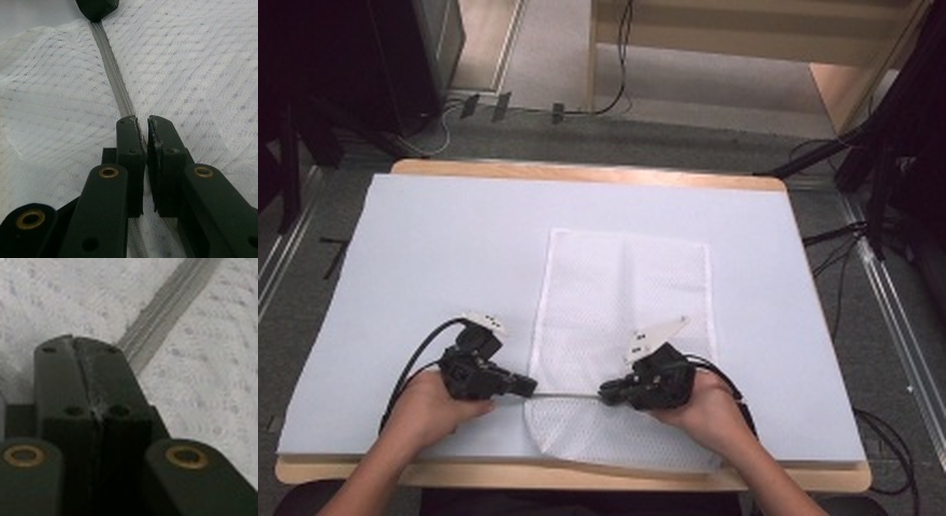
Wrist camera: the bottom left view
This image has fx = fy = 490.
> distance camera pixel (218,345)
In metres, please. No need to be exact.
0.15 m.
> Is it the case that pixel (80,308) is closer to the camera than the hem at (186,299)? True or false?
True.
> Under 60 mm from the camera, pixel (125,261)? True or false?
False.
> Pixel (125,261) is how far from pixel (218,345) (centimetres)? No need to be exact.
4 cm.
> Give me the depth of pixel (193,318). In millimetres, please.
149 mm.
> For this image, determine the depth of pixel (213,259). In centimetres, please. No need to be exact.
16 cm.
